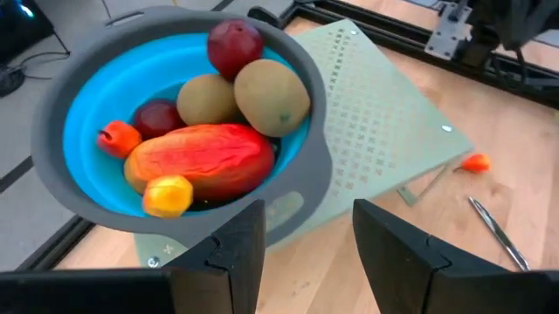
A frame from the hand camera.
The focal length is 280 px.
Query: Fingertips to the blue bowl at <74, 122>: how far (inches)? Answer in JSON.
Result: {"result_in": 7.9}
